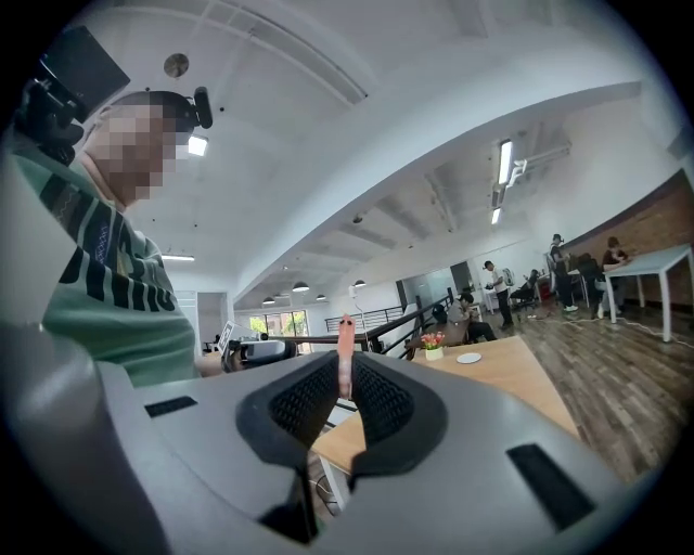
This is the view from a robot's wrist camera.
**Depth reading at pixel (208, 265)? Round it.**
about 4.0 m

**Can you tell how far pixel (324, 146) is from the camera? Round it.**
about 1.8 m

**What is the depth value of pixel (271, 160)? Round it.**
about 2.2 m

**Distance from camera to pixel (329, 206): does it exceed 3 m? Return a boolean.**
false

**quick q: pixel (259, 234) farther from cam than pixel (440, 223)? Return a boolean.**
false

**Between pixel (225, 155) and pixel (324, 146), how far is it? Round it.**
about 1.7 m

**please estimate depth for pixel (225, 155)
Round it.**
about 1.9 m

